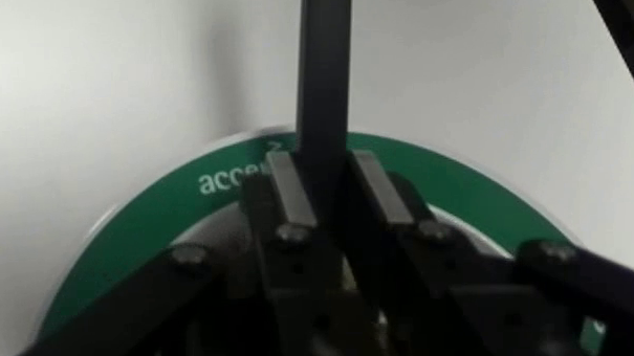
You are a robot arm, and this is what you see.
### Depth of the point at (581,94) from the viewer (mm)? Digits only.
287

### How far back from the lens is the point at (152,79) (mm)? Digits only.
251

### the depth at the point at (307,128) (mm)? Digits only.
168

